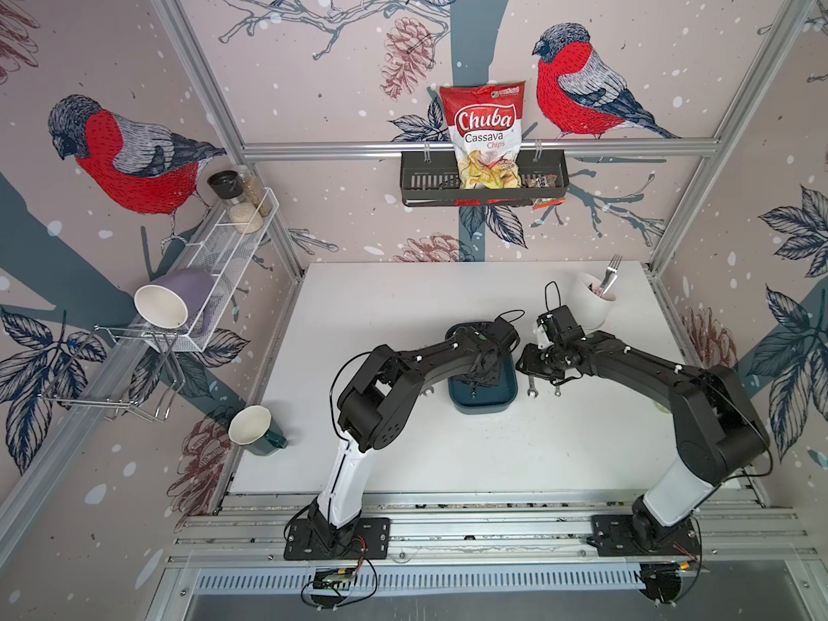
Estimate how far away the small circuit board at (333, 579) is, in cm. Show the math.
Real size ≈ 8.0 cm
Endpoints: (312, 579), (354, 579)
Size in the image = 354 - 312 = 42 px
Focal length ≈ 380 px
Distance from the camera = focal length * real size / size in the image = 380 * 8.0 / 42 = 72.4 cm
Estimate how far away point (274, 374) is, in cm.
100.7
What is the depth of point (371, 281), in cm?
122.9
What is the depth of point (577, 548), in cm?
74.0
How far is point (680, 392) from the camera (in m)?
0.486
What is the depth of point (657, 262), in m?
1.235
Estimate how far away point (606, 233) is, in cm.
121.2
